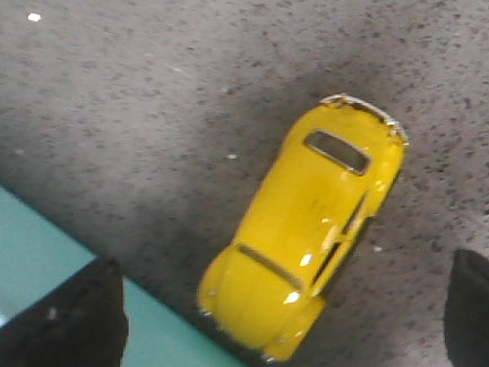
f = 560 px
Q: How much length does the beetle have, in cm? Roughly is fine.
A: about 11 centimetres
Q: Camera distance of the beetle, in cm? Roughly is fine.
A: about 20 centimetres
Q: open gripper how much for the beetle, in cm? Roughly is fine.
A: about 4 centimetres
